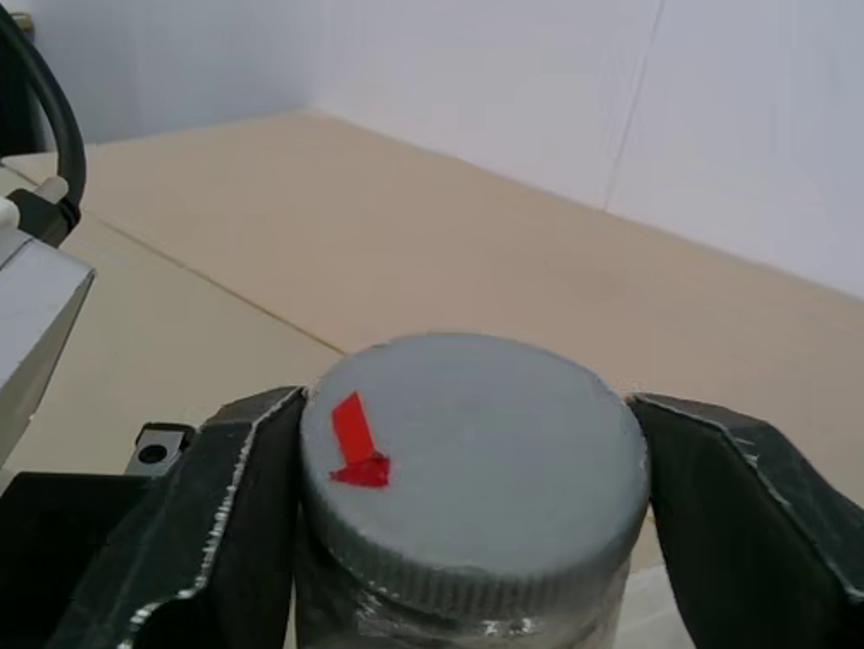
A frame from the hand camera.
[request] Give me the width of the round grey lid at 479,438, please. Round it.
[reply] Roughly 4 cm.
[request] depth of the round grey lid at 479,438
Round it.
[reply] Roughly 9 cm.
